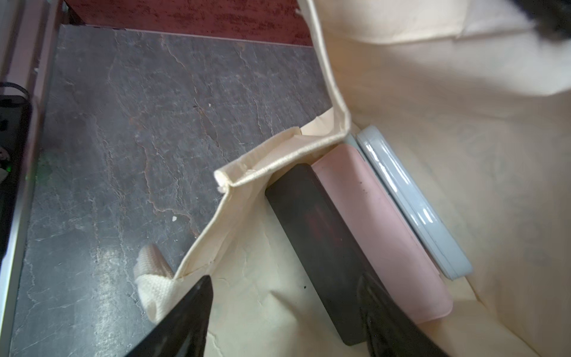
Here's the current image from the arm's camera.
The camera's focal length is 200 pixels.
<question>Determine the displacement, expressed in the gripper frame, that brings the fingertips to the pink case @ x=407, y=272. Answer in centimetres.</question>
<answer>It's 14.1 cm right, 10.5 cm down and 9.5 cm forward.</answer>
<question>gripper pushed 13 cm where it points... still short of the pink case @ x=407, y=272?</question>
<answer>nope</answer>
